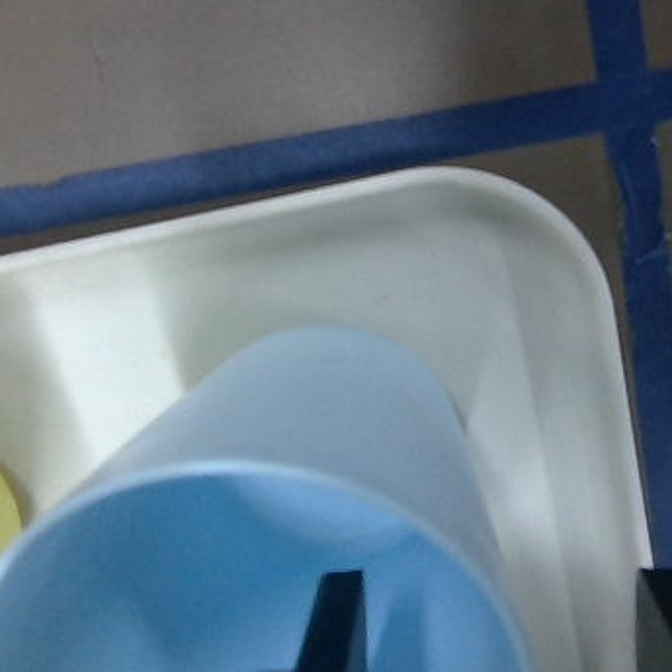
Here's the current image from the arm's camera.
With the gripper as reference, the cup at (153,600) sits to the left.
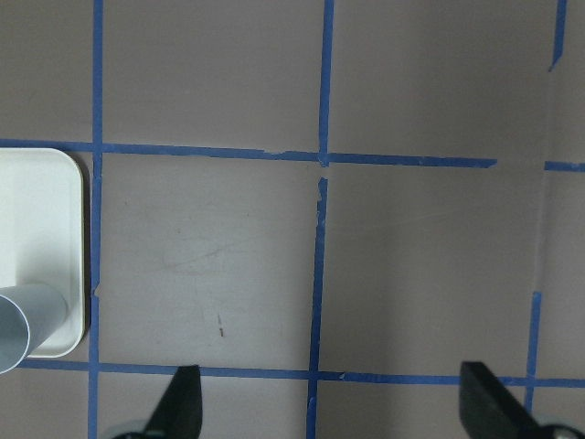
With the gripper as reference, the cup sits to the left.
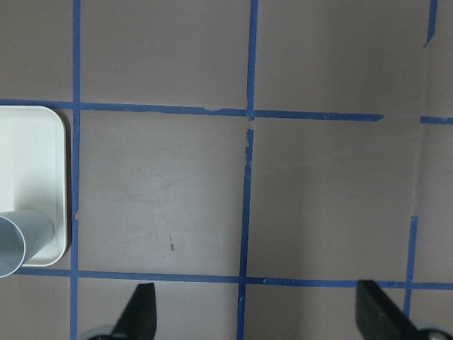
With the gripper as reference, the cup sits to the left.
